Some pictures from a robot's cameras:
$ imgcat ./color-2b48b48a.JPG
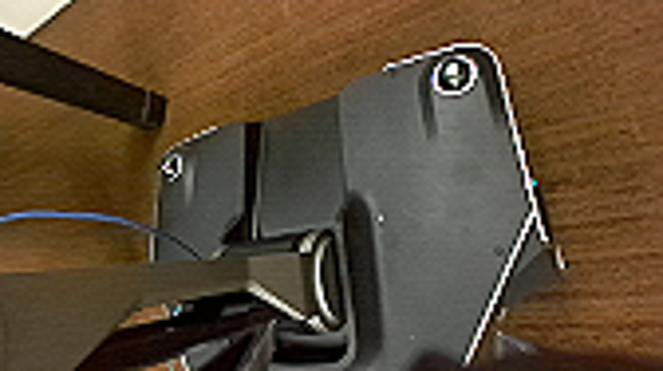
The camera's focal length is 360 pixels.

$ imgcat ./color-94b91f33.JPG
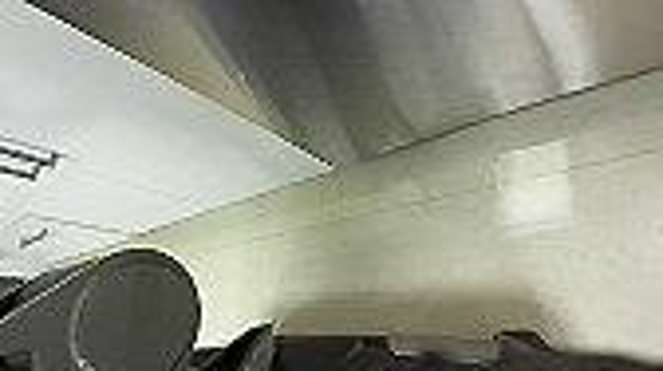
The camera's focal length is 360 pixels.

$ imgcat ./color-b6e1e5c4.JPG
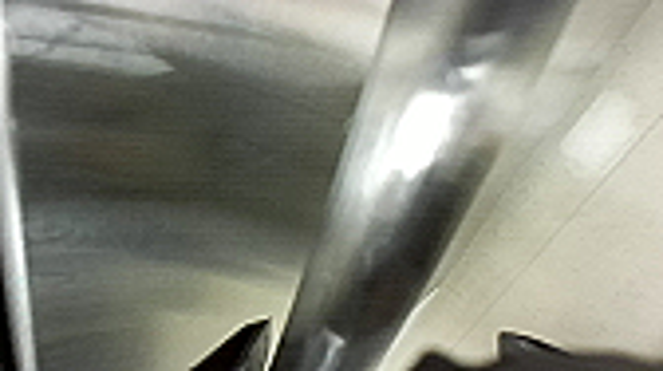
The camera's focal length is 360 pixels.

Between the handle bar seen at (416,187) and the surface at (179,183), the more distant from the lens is the surface at (179,183).
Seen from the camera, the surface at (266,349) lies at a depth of 5 inches.
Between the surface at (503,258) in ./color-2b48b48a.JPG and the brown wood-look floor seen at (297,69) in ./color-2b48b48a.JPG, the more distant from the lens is the brown wood-look floor seen at (297,69) in ./color-2b48b48a.JPG.
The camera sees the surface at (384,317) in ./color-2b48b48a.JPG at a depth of 17 inches.
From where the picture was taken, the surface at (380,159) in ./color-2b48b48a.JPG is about 19 inches away.
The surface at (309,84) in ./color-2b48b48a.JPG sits 29 inches from the camera.
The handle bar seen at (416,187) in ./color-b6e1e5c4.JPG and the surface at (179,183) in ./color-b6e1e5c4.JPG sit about 6 inches from each other.
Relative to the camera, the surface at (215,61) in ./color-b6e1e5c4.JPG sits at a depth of 6 inches.
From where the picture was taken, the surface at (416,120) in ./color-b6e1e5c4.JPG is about 4 inches away.
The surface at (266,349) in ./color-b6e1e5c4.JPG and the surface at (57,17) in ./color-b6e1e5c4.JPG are 5 inches apart.
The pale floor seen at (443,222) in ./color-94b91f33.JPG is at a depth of 29 inches.
